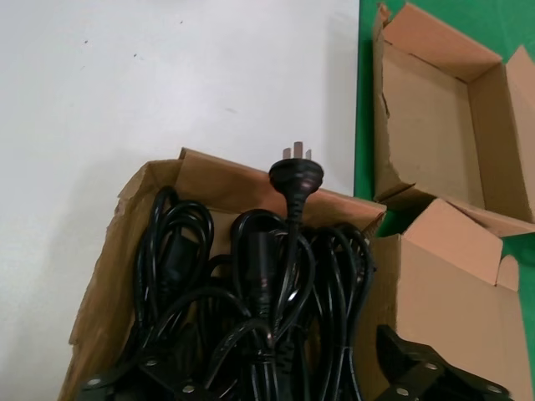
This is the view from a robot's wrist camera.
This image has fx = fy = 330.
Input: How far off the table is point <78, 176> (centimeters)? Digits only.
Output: 0.0
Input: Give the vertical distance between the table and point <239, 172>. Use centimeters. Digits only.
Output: 5.4
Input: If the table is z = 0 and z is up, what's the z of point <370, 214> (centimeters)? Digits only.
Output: 4.4
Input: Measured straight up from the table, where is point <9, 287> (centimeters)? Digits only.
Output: 0.0
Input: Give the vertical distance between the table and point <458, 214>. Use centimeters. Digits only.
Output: 5.4
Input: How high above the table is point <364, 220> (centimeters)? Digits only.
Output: 3.4
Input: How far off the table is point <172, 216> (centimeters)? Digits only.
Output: 2.2
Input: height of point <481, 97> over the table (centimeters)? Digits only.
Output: 2.0
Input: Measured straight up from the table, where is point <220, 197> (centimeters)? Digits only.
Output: 2.2
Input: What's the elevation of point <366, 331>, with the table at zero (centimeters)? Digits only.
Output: 2.1
